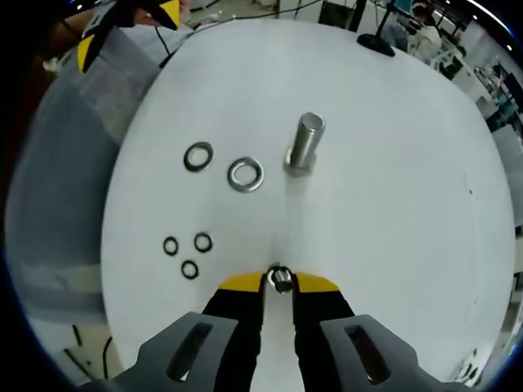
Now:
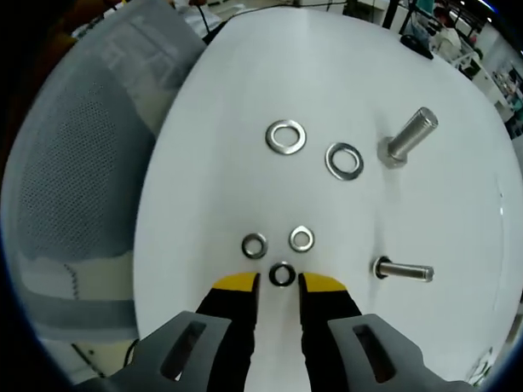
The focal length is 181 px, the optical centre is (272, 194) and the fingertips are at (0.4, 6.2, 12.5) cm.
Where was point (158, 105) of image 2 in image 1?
[122, 120]
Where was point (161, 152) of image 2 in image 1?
[120, 169]
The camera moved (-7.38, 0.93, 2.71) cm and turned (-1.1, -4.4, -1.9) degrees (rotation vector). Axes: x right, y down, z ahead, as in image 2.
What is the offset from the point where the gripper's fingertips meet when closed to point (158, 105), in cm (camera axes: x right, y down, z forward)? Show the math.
In image 1: (122, 120)
Lens distortion: too large to triangulate
Depth ≈ 18.3 cm
Right of the camera ≈ -15.1 cm
Down from the camera ≈ -11.8 cm
Offset = (right, down, depth) − fingertips = (-15.1, -11.8, 18.3) − (0.4, 6.2, 12.5) = (-15.5, -18.0, 5.8) cm
Would the fingertips close on that exact spot? no
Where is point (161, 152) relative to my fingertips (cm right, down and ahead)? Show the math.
In image 1: (120, 169)
Lens distortion: too large to triangulate
Depth ≈ 15.6 cm
Right of the camera ≈ -11.4 cm
Down from the camera ≈ -4.3 cm
Offset = (right, down, depth) − fingertips = (-11.4, -4.3, 15.6) − (0.4, 6.2, 12.5) = (-11.8, -10.5, 3.1) cm
Would the fingertips close on that exact spot? no
